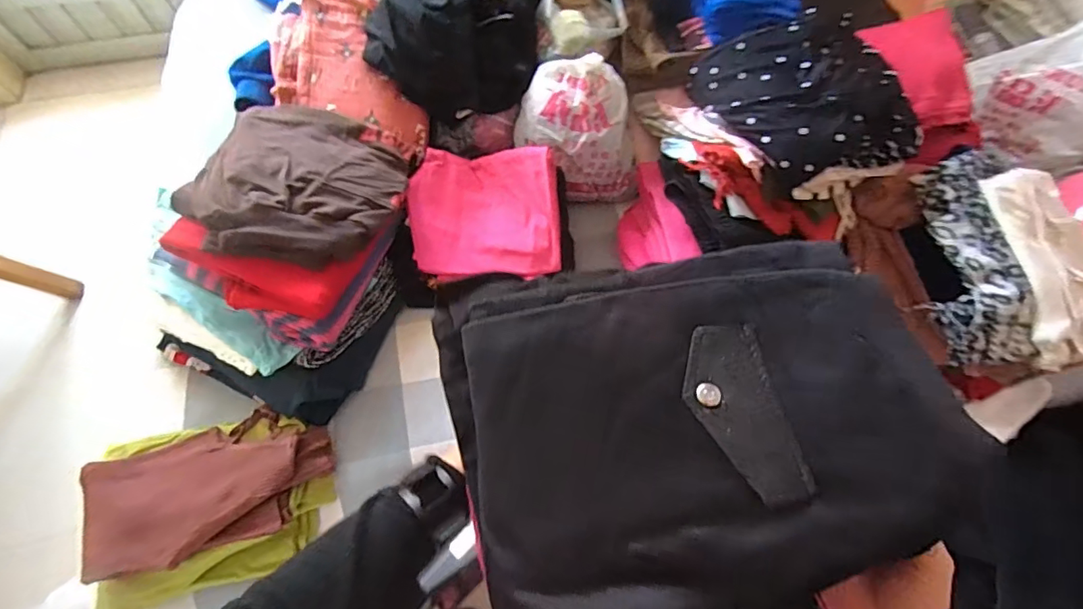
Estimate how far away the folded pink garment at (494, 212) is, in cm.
80.9
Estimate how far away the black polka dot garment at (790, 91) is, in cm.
69.9
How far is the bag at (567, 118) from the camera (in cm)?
83.3
